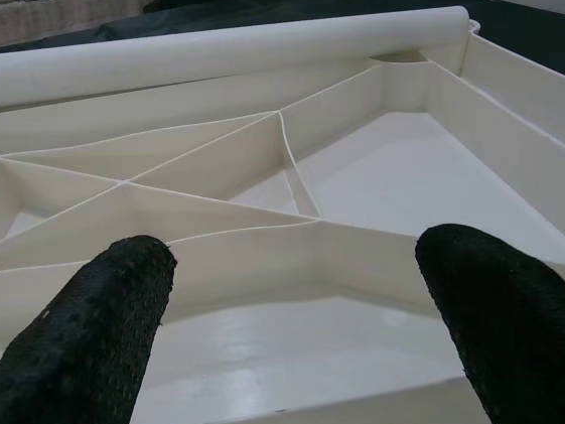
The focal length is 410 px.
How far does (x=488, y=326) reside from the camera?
0.244ft

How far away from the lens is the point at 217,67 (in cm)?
27.1

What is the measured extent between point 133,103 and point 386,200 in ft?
0.59

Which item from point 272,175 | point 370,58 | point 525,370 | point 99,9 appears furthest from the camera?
point 99,9

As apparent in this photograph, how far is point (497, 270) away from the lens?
0.248ft

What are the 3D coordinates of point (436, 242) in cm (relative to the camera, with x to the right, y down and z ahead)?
(3.6, 0.7, 9.5)

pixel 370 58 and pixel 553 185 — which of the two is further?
pixel 370 58

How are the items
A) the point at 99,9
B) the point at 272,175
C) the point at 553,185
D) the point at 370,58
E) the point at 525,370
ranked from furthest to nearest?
1. the point at 99,9
2. the point at 370,58
3. the point at 272,175
4. the point at 553,185
5. the point at 525,370

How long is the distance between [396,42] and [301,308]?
21.1 centimetres

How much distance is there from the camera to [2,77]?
259 mm

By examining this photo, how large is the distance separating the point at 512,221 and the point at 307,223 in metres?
0.11

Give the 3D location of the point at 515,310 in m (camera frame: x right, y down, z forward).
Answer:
(0.039, 0.017, 0.069)

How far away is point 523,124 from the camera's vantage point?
21.8 centimetres

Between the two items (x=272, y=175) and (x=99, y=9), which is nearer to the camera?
(x=272, y=175)

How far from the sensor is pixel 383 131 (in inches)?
10.76

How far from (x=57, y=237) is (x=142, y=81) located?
132 mm

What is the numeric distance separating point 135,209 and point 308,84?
16.0 centimetres

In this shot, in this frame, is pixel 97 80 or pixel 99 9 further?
pixel 99 9

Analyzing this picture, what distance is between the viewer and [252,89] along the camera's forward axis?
281 mm

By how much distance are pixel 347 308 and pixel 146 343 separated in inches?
3.63

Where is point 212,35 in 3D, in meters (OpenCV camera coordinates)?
(-0.047, -0.117, 0.267)

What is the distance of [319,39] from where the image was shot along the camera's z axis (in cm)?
27.4

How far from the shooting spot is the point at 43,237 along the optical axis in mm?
180
